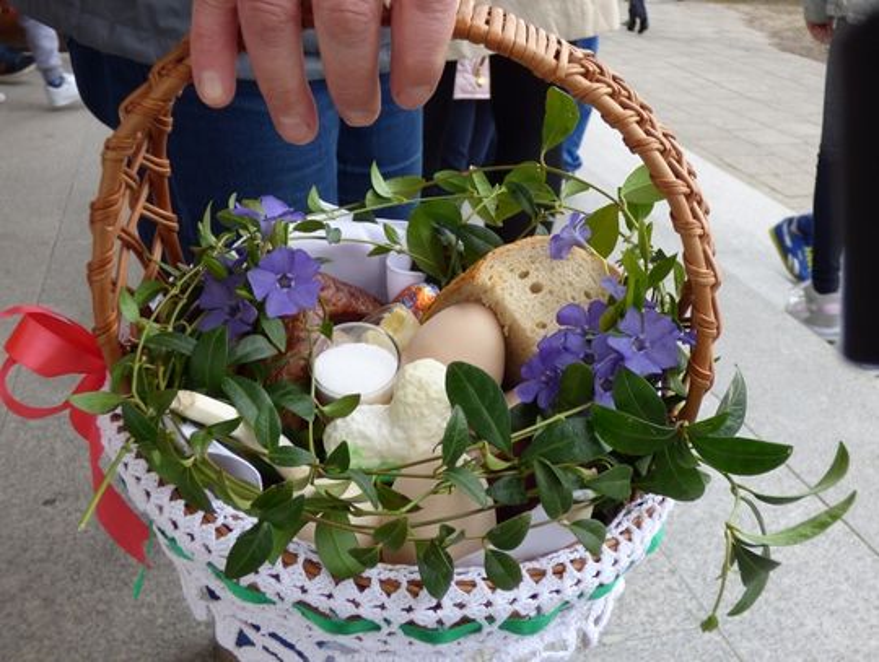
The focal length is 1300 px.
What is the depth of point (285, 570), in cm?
54.5
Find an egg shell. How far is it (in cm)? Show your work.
Position in the image: (461, 339)
Edges: (414, 337), (503, 344)
Span in the image = sqrt((503 - 414)^2 + (344 - 337)^2) = 89 px
True span: about 4.4 cm
Distance from the camera = focal length * true span / span in the image = 1300 * 4.4 / 89 = 64.3 cm
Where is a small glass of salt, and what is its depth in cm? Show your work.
Position in the image: (355, 363)
Edges: (311, 365), (399, 363)
Span in the image = sqrt((399 - 311)^2 + (365 - 363)^2) = 88 px
True span: about 4.3 cm
Distance from the camera = focal length * true span / span in the image = 1300 * 4.3 / 88 = 63.5 cm
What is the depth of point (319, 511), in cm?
54.2
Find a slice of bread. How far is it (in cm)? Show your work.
Position in the image: (526, 291)
Edges: (428, 316), (612, 267)
Span in the image = sqrt((612 - 428)^2 + (316 - 267)^2) = 190 px
True span: about 9.4 cm
Distance from the camera = focal length * true span / span in the image = 1300 * 9.4 / 190 = 64.3 cm
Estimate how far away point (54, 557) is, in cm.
90.2
